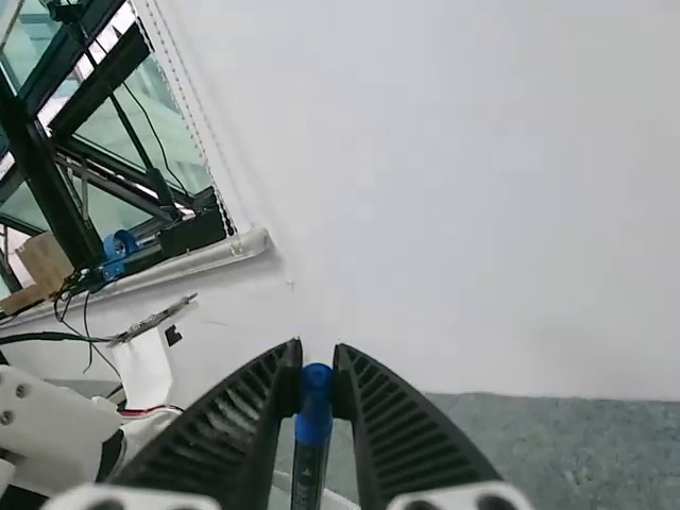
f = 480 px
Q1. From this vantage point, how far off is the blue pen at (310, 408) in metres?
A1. about 0.125 meters

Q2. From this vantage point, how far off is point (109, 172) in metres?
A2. about 1.520 meters

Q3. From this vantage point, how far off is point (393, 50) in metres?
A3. about 0.488 meters

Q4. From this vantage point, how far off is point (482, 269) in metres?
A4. about 0.517 meters

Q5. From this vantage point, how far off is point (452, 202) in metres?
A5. about 0.509 meters

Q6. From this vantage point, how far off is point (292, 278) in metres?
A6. about 0.706 meters

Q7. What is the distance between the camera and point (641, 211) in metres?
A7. about 0.408 meters

